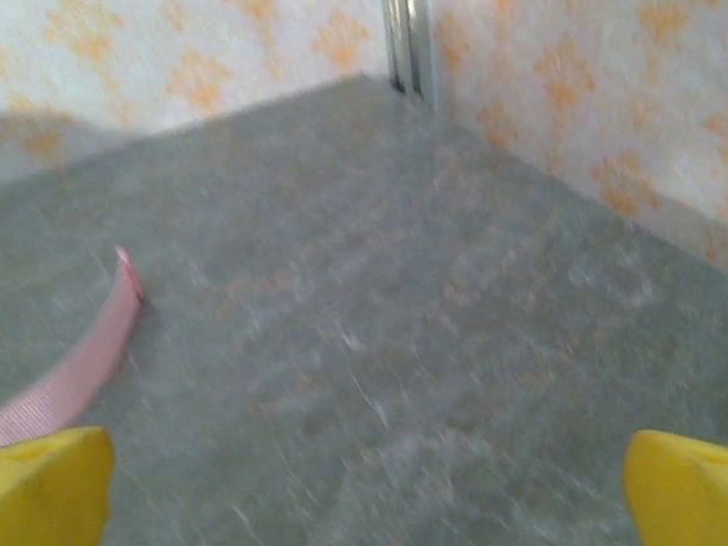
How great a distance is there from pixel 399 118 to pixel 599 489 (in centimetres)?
32.7

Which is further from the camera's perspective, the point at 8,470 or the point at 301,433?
the point at 301,433

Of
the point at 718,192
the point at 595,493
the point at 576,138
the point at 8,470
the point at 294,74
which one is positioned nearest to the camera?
the point at 8,470

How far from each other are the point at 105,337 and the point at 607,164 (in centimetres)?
33.2

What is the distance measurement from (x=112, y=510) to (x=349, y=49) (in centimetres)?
45.2

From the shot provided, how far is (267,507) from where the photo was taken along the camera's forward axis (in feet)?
0.58

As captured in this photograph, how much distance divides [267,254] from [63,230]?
0.536 feet

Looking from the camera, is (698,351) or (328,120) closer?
(698,351)

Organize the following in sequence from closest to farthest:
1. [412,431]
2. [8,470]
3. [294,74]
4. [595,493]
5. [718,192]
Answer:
[8,470]
[595,493]
[412,431]
[718,192]
[294,74]

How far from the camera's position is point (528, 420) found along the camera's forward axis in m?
0.19

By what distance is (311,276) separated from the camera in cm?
27.3

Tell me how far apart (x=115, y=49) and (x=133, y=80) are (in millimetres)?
27

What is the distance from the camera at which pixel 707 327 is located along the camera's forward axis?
0.21 metres

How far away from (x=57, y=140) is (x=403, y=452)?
0.41m

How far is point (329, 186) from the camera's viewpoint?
1.137 ft

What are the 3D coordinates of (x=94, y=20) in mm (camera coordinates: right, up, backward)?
(-217, 204, -402)

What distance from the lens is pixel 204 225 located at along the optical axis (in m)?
0.33

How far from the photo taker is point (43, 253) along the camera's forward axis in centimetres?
32.9

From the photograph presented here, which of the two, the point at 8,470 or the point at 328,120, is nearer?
the point at 8,470

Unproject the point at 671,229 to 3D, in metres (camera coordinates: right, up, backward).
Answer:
(0.201, 0.029, -0.325)

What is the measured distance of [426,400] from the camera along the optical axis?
0.20 meters

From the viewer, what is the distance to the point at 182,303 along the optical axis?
10.64 inches

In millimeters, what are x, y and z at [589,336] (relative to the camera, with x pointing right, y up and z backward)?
(97, -27, -216)
